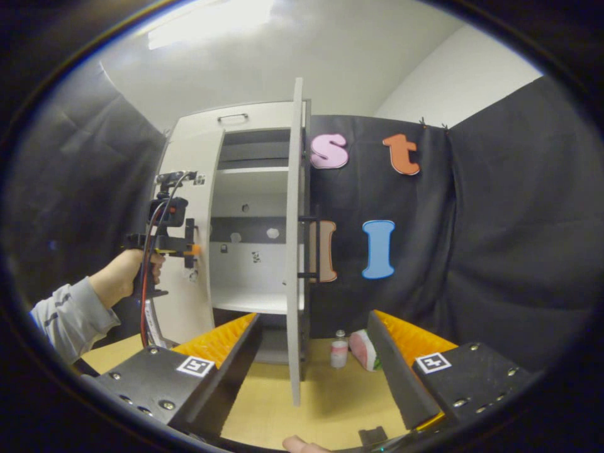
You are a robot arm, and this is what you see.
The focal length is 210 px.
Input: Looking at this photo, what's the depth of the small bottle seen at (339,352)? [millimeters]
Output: 606mm.
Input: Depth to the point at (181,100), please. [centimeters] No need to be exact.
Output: 155cm.
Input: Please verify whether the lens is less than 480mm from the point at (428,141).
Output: No.
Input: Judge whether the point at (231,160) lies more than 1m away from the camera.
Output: No.
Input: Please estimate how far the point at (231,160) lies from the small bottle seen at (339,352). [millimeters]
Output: 1013mm.
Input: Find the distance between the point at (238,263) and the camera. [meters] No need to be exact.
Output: 0.84m.
